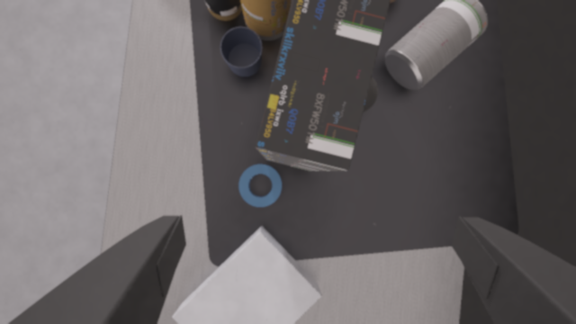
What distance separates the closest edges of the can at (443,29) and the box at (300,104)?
Roughly 2 inches.
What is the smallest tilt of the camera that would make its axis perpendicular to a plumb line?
Roughly 88°.
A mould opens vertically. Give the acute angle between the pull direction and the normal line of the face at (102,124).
Roughly 0°.
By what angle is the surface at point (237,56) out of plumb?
Roughly 90°.
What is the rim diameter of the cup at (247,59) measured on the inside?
Roughly 2 inches.
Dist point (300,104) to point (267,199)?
Roughly 10 inches.
